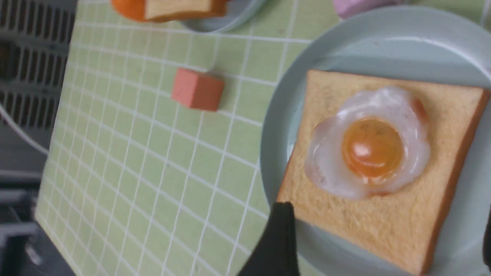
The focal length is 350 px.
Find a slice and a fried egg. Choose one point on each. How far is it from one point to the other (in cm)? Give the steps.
Slice: at (391, 223), depth ~ 22.2 cm
Fried egg: at (369, 152), depth ~ 22.3 cm
Difference across the image ~ 4.7 cm
Depth difference = 22.3 - 22.2 = 0.1 cm
Straight-line distance = sqrt(difference across the image**2 + depth difference**2) = sqrt(4.7**2 + 0.1**2) = 4.7 cm
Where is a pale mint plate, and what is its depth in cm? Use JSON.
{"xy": [416, 43], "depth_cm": 22.7}
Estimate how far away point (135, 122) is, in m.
0.480
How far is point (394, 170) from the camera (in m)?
0.217
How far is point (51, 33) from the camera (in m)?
0.846
